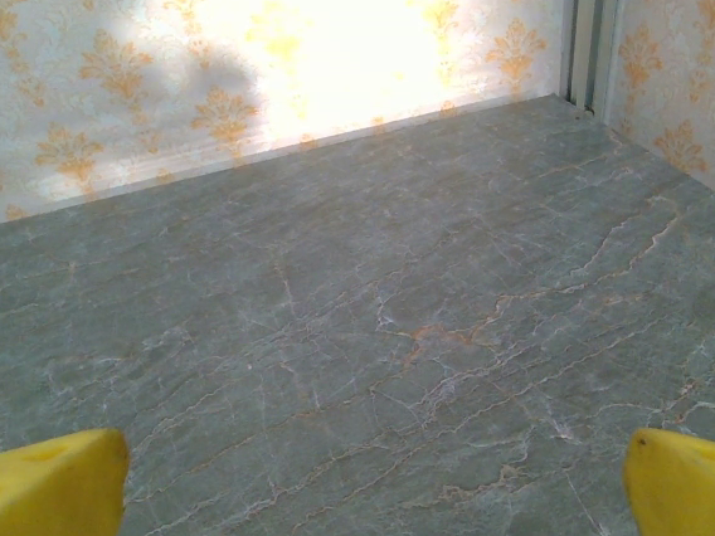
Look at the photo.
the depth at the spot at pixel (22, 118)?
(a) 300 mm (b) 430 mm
(b) 430 mm
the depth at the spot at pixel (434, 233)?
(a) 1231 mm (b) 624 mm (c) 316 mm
(c) 316 mm
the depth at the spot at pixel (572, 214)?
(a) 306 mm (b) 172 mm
(a) 306 mm
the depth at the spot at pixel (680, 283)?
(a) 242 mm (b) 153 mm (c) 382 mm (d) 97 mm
(a) 242 mm
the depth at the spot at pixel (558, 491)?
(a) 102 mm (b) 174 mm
(b) 174 mm
